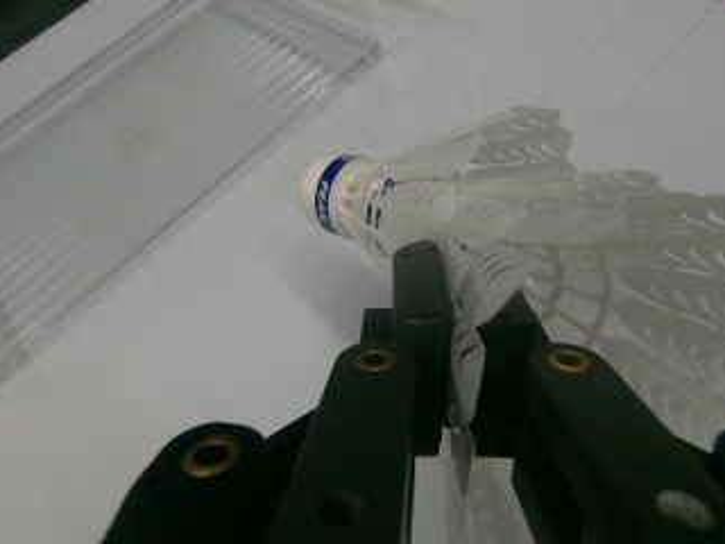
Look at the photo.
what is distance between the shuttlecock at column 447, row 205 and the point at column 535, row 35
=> 162 mm
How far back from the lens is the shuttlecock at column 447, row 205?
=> 123 mm
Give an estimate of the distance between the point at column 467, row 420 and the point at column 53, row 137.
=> 321 mm
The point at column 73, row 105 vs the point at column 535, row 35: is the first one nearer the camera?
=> nope
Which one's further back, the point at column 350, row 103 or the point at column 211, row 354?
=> the point at column 350, row 103
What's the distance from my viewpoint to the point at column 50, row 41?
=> 375 mm
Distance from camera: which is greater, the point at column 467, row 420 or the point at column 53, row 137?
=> the point at column 53, row 137
